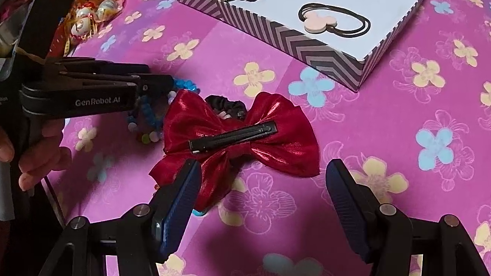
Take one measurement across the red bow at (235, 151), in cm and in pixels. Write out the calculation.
Physical size ~ 10.0 cm
Endpoints: (164, 149), (319, 154)
Apparent size = sqrt((319 - 164)**2 + (154 - 149)**2) = 155 px
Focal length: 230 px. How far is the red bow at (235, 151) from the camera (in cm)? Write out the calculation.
Distance from the camera = focal length * physical size / apparent size = 230 * 10.0 / 155 = 14.8 cm
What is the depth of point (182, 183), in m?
0.092
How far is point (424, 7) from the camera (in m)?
0.233
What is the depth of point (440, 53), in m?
0.187
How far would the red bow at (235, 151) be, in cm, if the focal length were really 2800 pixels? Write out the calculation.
Distance from the camera = focal length * physical size / apparent size = 2800 * 10.0 / 155 = 180.6 cm
